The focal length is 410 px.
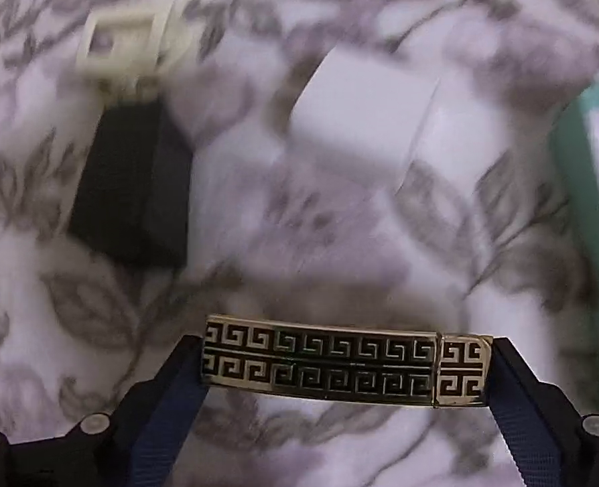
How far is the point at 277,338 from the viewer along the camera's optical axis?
10.6 centimetres

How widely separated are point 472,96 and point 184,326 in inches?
5.71

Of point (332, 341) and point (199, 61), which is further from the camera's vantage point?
point (199, 61)

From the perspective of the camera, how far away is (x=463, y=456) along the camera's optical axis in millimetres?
118

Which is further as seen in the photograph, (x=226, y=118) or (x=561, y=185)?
(x=226, y=118)

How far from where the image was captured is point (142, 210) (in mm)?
115

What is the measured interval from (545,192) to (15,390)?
241 mm

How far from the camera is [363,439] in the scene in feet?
0.41

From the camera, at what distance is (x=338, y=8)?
0.17 metres

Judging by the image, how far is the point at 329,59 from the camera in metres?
0.14

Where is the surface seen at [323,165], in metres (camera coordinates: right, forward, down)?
(0.009, 0.152, -0.029)

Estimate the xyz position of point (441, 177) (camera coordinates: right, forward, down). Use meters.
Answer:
(0.053, 0.145, -0.024)

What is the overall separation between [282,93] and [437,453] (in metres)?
0.15

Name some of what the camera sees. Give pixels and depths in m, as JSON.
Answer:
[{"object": "black box", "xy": [132, 177], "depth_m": 0.119}, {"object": "white box", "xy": [368, 121], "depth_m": 0.127}, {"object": "teal-rimmed white tray", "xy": [594, 185], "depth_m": 0.110}]

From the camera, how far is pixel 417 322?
133 millimetres

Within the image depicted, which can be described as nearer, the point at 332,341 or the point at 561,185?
the point at 332,341

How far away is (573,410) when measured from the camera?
0.07m

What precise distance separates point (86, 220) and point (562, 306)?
0.539 feet
